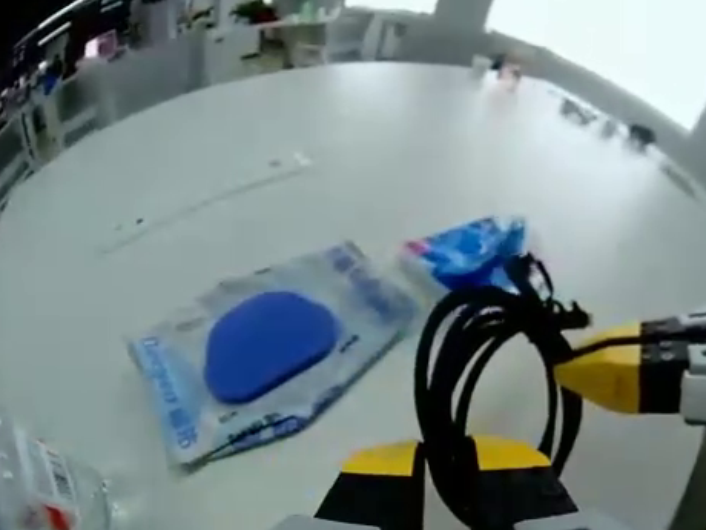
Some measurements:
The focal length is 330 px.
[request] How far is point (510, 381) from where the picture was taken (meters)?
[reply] Depth: 0.225 m.
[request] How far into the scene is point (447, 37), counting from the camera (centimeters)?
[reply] Looks like 232.4 cm.
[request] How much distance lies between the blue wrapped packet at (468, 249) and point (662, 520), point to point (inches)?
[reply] 13.3 in
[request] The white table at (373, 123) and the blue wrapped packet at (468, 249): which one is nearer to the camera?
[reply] The blue wrapped packet is closer.
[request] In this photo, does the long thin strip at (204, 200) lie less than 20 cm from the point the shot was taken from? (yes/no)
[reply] no
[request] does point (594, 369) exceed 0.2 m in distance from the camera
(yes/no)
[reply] no
